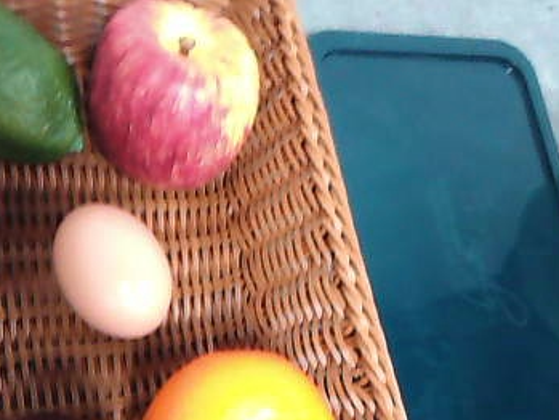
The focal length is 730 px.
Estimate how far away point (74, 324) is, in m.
0.314
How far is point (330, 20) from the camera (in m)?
0.429
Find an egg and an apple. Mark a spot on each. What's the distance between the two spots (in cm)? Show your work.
Egg: pixel (112, 266), depth: about 28.3 cm
Apple: pixel (176, 72), depth: about 28.4 cm
Difference across the image: about 7.9 cm
Depth difference = 28.4 - 28.3 = 0.1 cm
Total distance = sqrt(difference across the image^2 + depth difference^2) = sqrt(7.9^2 + 0.1^2) = 7.9 cm
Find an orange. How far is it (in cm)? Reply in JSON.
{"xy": [233, 409], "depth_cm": 26.4}
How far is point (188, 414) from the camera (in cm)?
26.3
